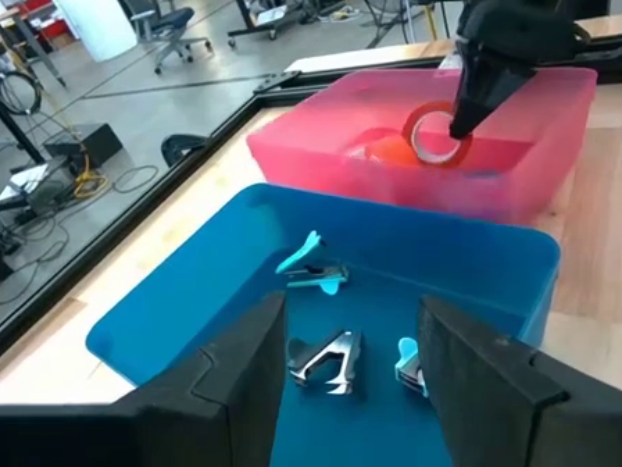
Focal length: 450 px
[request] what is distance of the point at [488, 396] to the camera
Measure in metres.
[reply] 0.070 m.
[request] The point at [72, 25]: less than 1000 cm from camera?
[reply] Yes.
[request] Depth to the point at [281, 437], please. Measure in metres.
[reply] 0.278 m.
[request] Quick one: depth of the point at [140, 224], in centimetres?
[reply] 55.2 cm.
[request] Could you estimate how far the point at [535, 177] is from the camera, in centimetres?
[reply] 30.9 cm.
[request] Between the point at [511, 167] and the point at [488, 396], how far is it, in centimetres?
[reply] 38.3 cm.
